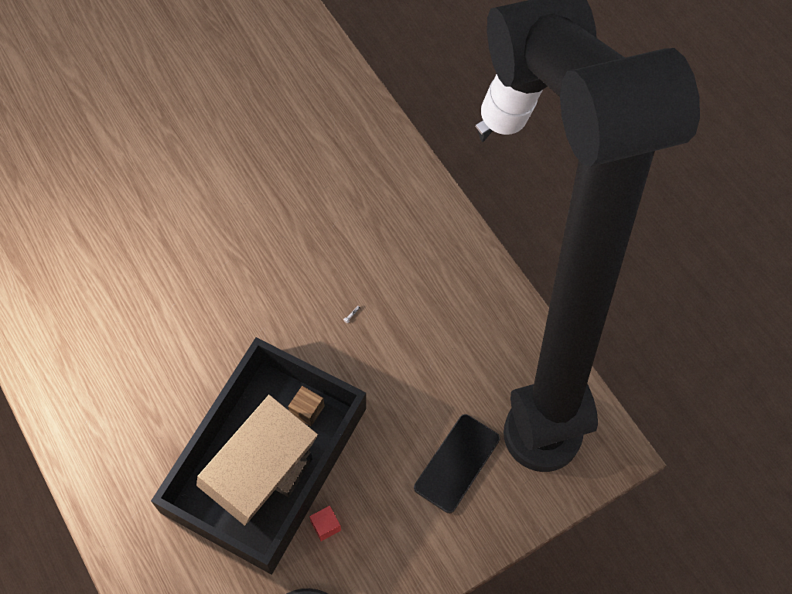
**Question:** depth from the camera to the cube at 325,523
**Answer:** 1.53 m

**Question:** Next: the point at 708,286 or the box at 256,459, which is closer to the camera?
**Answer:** the box at 256,459

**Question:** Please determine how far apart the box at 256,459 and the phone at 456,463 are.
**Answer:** 0.33 m

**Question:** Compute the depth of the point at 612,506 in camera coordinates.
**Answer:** 2.40 m

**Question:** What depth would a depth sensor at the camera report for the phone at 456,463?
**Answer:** 1.60 m

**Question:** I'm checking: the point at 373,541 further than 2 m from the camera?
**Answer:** no

